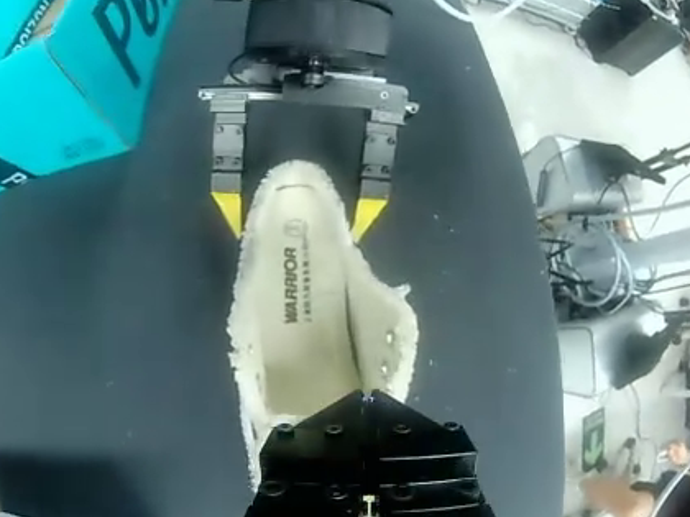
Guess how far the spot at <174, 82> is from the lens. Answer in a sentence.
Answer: The distance between the lens and the spot at <174, 82> is 27.4 cm.
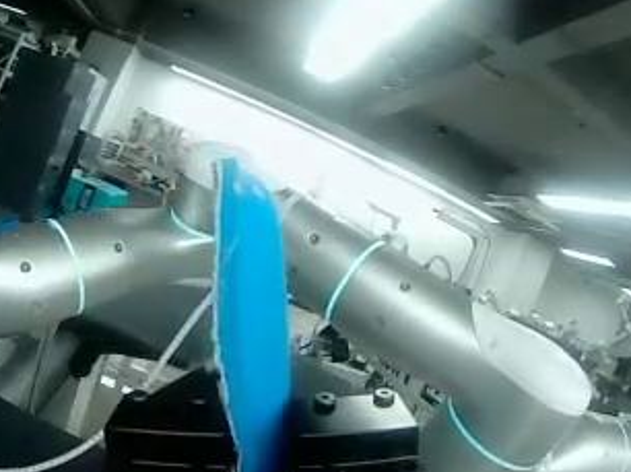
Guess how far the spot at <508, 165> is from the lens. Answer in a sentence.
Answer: The distance between the lens and the spot at <508, 165> is 505.2 cm.
